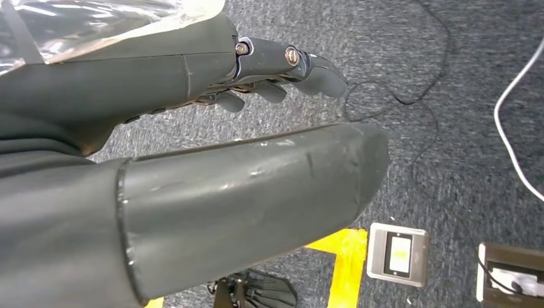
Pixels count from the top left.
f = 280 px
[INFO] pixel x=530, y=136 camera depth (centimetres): 57.8
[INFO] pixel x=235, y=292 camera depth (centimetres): 63.8
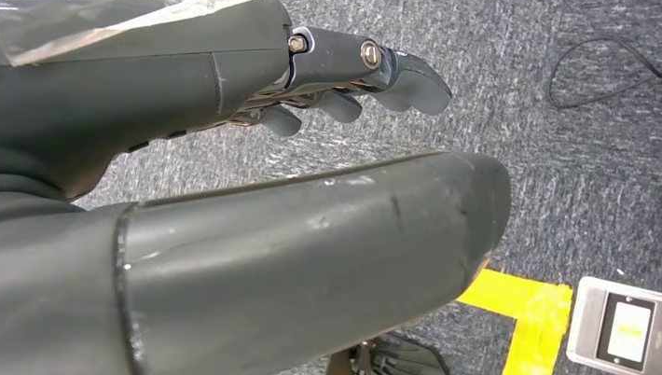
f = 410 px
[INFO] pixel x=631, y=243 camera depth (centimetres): 53.6
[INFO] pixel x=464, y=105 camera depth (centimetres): 67.0
